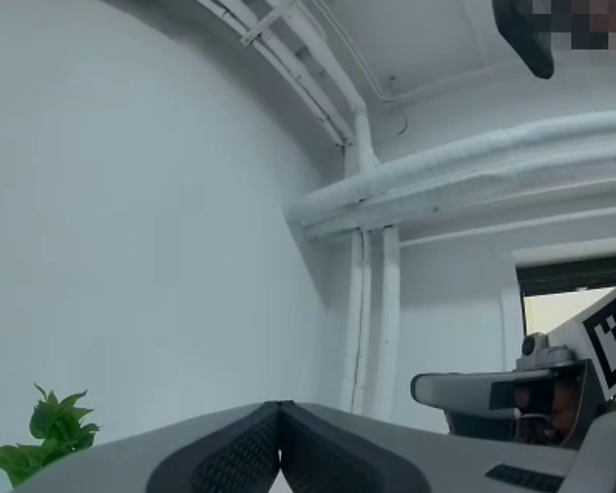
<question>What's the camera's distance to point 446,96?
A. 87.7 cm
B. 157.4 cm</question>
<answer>B.</answer>
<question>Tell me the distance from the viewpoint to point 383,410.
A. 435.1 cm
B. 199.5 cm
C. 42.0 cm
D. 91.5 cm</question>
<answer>D.</answer>
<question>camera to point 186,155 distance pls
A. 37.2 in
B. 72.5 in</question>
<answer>A.</answer>
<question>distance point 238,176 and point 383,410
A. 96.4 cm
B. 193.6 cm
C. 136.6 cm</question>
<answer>C.</answer>
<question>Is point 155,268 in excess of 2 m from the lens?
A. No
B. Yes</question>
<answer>A.</answer>
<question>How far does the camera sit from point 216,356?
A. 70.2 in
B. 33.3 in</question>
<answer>B.</answer>
